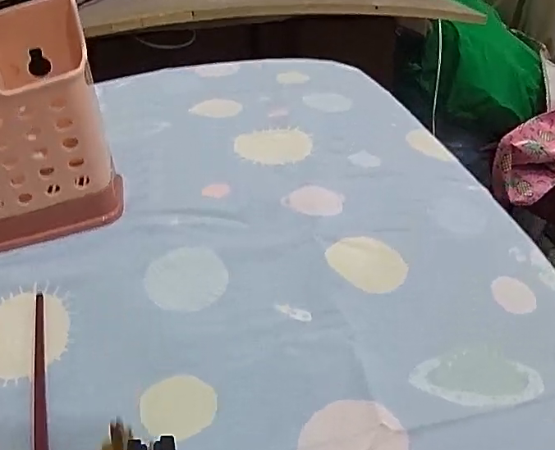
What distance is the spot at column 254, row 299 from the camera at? About 10.4 in.
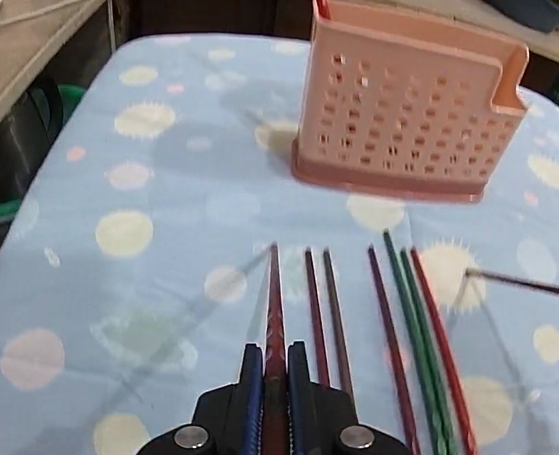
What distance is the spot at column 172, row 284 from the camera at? About 11.2 in.
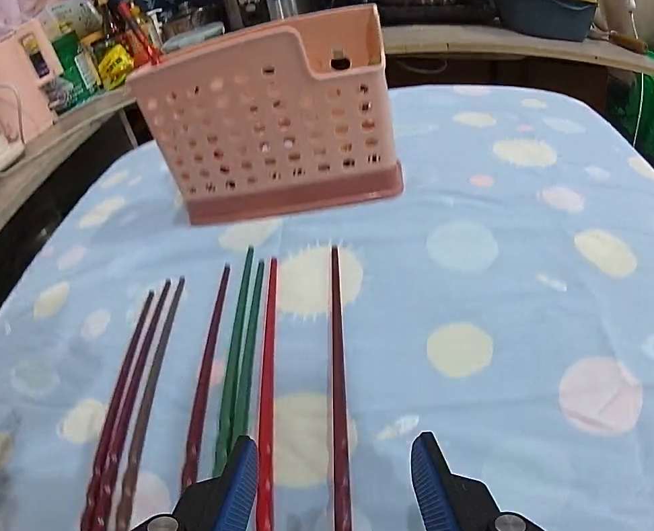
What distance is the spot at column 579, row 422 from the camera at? About 6.3 in.
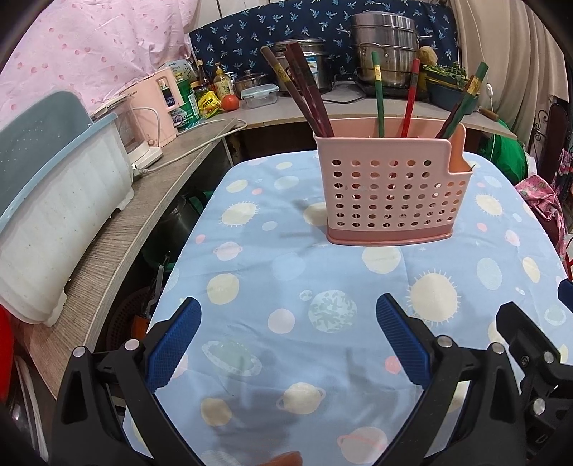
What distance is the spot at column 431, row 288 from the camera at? About 8.2 in.
